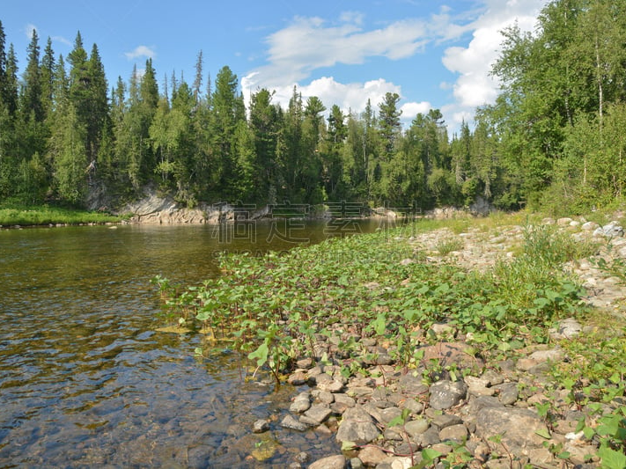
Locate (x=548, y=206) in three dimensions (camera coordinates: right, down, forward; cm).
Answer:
(1231, -148, 1979)

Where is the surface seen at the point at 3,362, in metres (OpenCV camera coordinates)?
(-6.11, 2.54, 7.53)

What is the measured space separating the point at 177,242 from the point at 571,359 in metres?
26.9

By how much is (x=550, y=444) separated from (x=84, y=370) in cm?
760

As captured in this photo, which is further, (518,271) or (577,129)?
(577,129)

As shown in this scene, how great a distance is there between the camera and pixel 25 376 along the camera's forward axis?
23.0 feet

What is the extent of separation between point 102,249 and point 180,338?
18.1 metres

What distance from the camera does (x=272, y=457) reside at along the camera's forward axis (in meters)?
4.72

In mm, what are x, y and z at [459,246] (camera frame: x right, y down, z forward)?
(5937, 501, 15380)

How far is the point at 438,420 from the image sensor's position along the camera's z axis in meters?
4.81

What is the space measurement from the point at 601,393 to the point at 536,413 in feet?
2.60

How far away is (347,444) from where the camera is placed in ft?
15.5

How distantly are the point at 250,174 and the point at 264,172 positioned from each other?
7482 mm

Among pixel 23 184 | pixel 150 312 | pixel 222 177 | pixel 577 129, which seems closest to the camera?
pixel 150 312

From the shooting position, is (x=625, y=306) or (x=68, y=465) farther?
(x=625, y=306)

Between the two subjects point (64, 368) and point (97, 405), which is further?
point (64, 368)

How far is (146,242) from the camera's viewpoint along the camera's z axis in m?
28.3

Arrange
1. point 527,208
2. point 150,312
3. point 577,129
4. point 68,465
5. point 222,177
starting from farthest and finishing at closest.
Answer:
point 222,177
point 527,208
point 577,129
point 150,312
point 68,465

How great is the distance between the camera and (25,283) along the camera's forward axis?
46.6 feet

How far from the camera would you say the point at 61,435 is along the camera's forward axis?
5.25 meters

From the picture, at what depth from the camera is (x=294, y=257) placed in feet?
59.2

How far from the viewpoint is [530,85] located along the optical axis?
26523mm

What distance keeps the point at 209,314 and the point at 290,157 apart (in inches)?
2884
